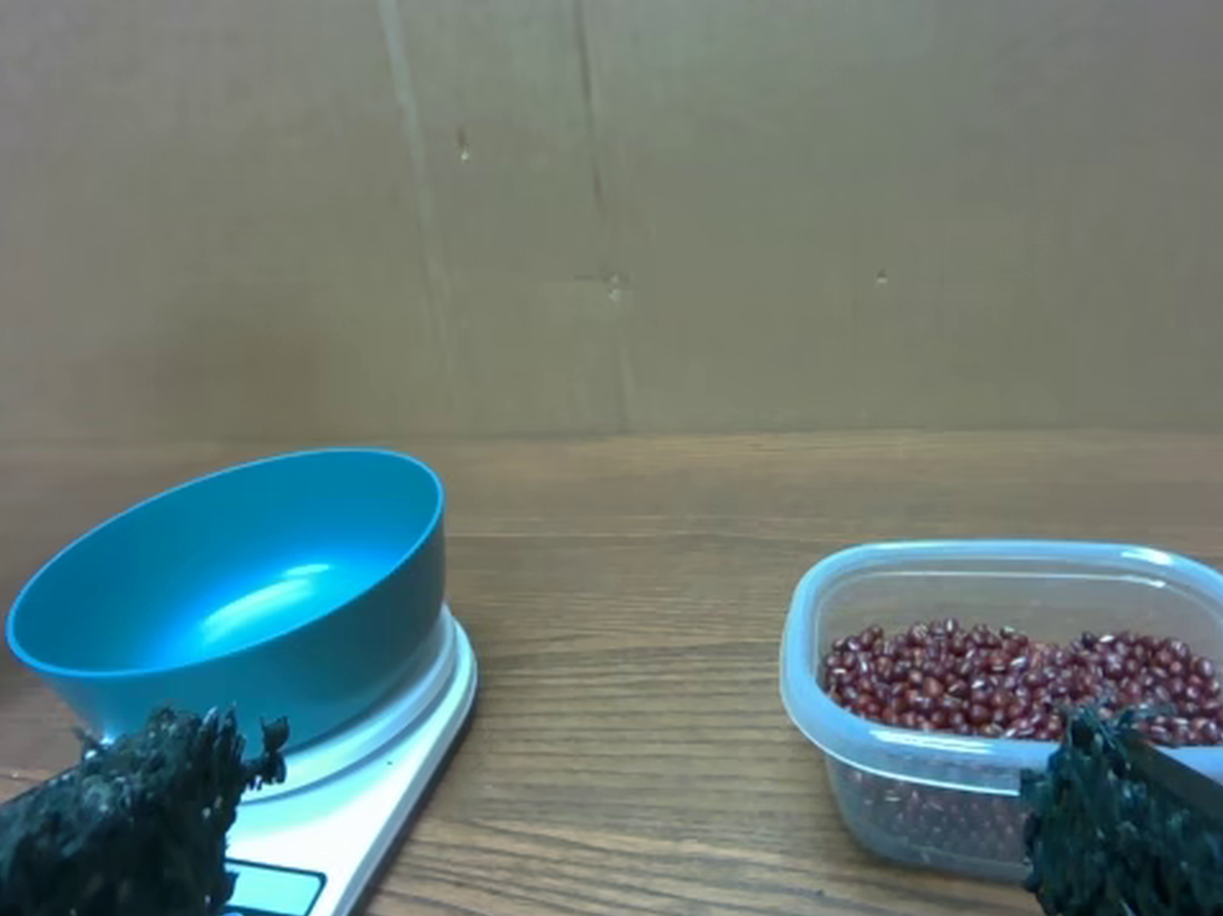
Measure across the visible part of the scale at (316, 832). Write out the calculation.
True size ≈ 4.7 cm
Edge pixels: (307, 749), (410, 816)
Size in pixels = √((410 − 307)² + (816 − 749)²) = 123 px
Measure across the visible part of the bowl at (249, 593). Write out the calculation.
True size ≈ 16.4 cm
Edge pixels: (19, 599), (442, 599)
Size in pixels = 442 − 19 = 423 px
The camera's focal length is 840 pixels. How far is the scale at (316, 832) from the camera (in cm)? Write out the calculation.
Distance from the camera = focal length × true size ÷ size in pixels = 840 × 4.7 ÷ 123 = 32.1 cm
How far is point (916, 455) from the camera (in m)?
0.57
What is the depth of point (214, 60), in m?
0.61
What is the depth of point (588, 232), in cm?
60.1
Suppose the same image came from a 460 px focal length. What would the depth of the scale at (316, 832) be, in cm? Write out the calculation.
Distance from the camera = focal length × true size ÷ size in pixels = 460 × 4.7 ÷ 123 = 17.6 cm
